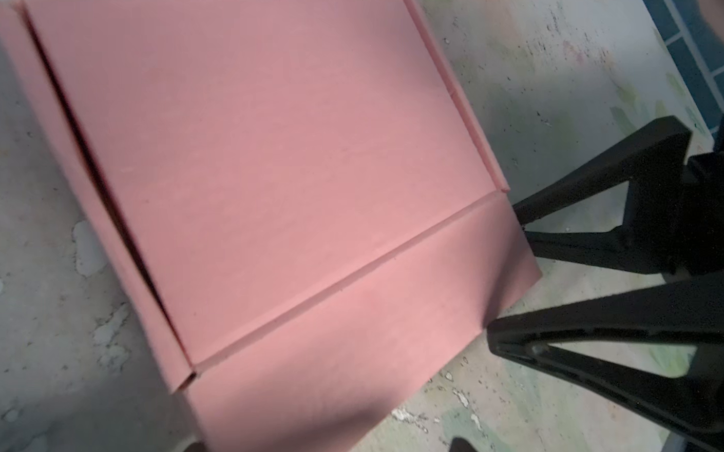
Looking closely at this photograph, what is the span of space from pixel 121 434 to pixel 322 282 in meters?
0.08

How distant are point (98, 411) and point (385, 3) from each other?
0.608 feet

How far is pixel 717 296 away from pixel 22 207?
0.21 metres

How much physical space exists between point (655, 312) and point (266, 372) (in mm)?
111

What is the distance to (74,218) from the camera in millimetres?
111

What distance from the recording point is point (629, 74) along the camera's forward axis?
1.318 feet

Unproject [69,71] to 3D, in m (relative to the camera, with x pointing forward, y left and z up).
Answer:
(0.086, 0.077, 0.038)

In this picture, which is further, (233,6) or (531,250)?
(531,250)

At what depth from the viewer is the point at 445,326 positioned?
0.13 metres

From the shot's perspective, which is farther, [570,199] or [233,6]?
[570,199]

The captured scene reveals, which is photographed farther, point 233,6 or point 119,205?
point 233,6

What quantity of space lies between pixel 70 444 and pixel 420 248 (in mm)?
129

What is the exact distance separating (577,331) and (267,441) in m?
0.10

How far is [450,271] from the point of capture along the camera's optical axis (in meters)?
0.14

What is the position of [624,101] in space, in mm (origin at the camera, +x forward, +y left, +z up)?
(375, -250, 110)

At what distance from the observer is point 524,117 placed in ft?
0.91

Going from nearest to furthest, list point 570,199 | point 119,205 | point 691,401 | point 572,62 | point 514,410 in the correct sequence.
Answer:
point 119,205 → point 691,401 → point 570,199 → point 514,410 → point 572,62

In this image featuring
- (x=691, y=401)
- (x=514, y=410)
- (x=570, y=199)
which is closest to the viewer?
(x=691, y=401)

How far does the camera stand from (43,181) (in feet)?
0.36

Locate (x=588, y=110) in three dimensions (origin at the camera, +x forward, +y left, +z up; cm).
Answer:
(33.2, -19.3, 9.1)

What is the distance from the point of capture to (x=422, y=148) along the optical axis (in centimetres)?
14.8

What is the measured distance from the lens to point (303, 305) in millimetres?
100

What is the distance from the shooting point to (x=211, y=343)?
0.276 ft
